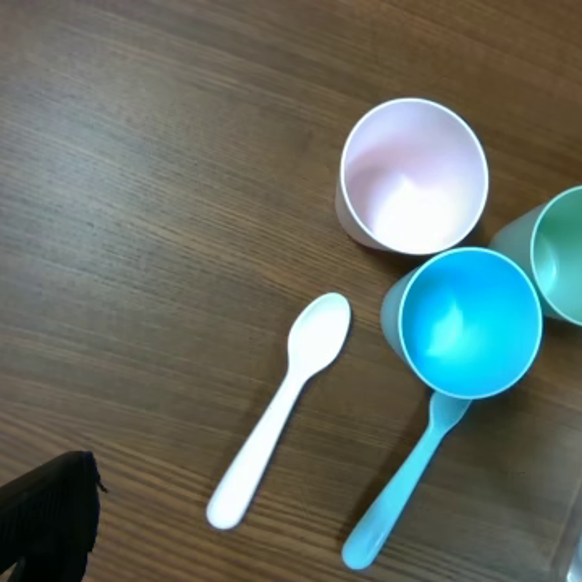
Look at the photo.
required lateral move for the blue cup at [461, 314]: right
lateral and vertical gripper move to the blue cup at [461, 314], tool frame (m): right: 0.069, then down: 0.089
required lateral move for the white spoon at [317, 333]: left
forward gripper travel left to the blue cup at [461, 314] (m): 0.226
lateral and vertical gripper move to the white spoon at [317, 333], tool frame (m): left: 0.022, then down: 0.095
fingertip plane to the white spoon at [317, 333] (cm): 21.1
